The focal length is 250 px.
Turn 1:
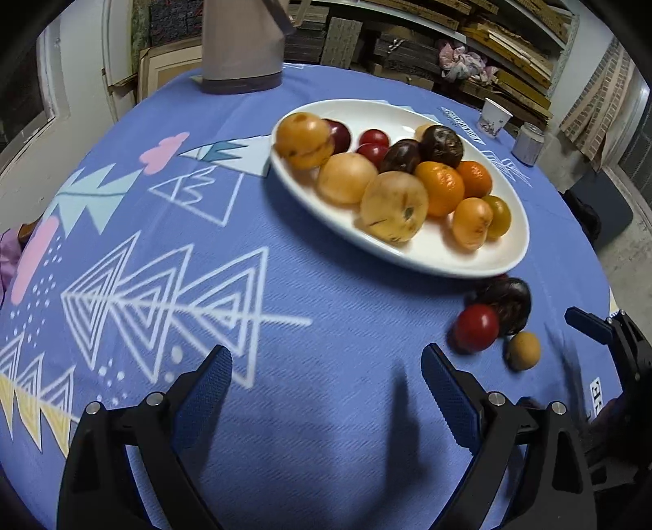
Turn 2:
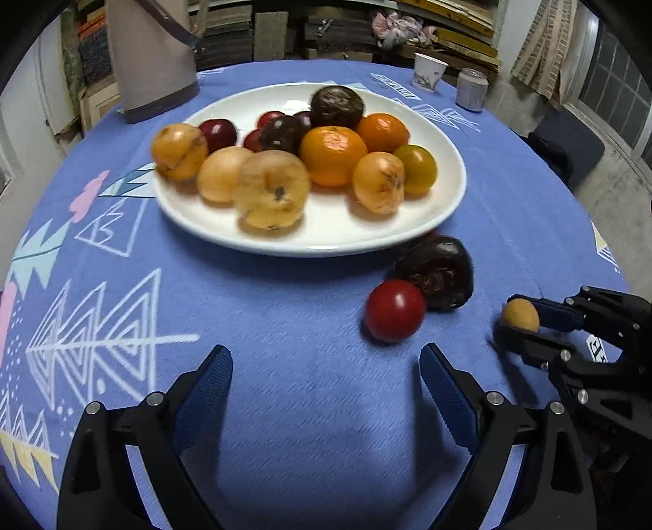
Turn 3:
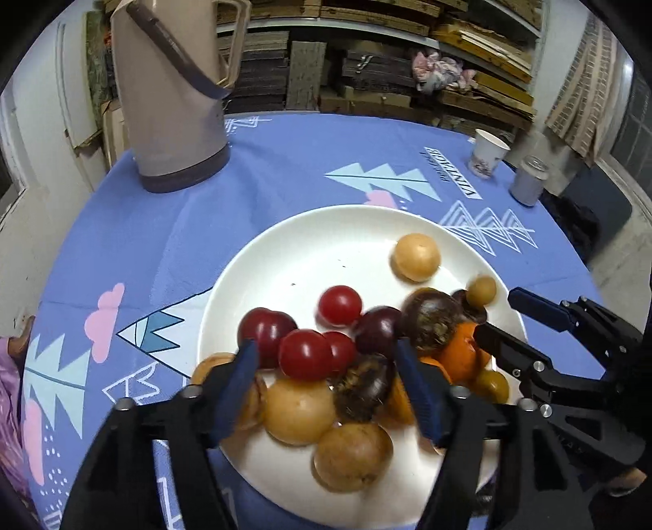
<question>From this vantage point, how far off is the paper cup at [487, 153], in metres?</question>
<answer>0.352</answer>
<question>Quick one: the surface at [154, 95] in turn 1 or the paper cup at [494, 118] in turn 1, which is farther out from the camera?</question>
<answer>paper cup at [494, 118] in turn 1</answer>
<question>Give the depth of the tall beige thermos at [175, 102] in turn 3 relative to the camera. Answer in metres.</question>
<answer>0.204</answer>
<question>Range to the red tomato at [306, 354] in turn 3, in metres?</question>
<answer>0.125</answer>
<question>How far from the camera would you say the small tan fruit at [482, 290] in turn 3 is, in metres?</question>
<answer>0.166</answer>
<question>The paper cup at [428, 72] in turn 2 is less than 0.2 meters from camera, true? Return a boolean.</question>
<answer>False</answer>
